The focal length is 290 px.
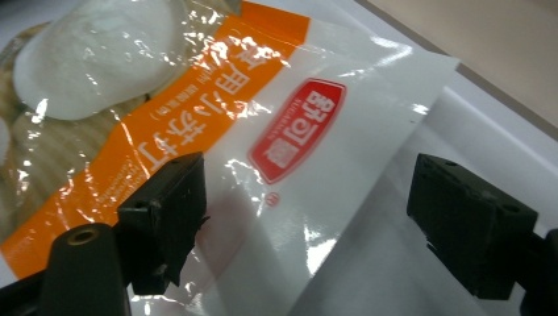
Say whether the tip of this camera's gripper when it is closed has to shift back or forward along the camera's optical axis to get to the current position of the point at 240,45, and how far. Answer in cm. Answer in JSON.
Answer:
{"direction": "forward", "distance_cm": 2.5}

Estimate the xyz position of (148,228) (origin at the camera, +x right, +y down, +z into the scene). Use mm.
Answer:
(-30, 16, 66)

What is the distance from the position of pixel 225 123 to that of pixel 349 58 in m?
0.062

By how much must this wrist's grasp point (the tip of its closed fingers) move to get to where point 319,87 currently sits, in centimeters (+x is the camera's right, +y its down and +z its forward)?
(0.8, -3.6, 0.8)

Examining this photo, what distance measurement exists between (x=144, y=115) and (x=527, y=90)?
16.0cm

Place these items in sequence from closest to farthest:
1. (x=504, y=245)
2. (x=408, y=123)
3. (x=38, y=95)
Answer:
(x=504, y=245), (x=408, y=123), (x=38, y=95)

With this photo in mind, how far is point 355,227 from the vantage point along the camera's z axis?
0.106 metres

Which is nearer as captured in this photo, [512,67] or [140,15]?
[512,67]

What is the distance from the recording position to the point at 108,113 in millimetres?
130

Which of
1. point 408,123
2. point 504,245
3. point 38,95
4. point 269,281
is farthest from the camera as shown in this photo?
point 38,95

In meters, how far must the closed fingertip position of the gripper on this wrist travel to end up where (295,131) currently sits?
0.018

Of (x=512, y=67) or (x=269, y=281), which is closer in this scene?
(x=269, y=281)

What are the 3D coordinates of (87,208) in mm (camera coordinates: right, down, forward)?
(-76, 20, 114)

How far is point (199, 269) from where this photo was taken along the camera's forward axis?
10.0cm

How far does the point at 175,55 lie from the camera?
0.463 ft

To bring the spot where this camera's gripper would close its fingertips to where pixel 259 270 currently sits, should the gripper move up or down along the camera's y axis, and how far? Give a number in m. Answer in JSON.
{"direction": "down", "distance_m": 0.031}

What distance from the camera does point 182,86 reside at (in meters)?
0.134

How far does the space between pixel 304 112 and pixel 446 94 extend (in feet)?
0.216

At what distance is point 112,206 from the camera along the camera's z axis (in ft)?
0.369

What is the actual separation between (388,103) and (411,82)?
15mm

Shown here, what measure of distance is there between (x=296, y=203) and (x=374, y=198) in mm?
32

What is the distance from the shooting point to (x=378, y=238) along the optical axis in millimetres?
104

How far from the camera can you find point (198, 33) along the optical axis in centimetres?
14.4

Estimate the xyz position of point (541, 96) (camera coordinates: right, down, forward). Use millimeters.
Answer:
(102, -24, 110)

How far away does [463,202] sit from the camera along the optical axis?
0.069 m

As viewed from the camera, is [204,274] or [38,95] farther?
[38,95]

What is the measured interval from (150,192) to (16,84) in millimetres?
127
